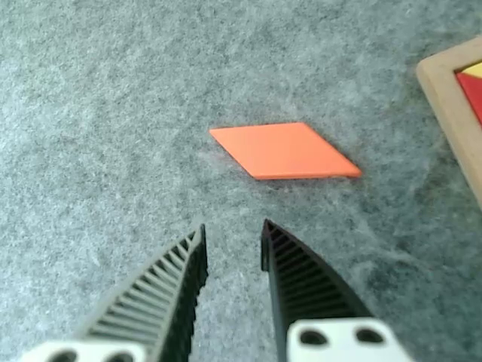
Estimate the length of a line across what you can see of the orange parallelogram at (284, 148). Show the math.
True size ≈ 2.5 cm
Edge pixels: (283, 123), (286, 179)
Size in pixels = √((286 - 283)² + (179 - 123)²) = 56 px
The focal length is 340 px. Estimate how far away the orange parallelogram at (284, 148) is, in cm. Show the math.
Depth = focal length · true size / size in pixels = 340 · 2.5 / 56 = 15.2 cm
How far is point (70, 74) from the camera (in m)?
0.213
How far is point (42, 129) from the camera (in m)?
0.211
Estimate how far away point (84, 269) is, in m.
0.180
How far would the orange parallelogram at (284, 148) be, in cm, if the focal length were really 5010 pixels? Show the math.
Depth = focal length · true size / size in pixels = 5010 · 2.5 / 56 = 223.7 cm
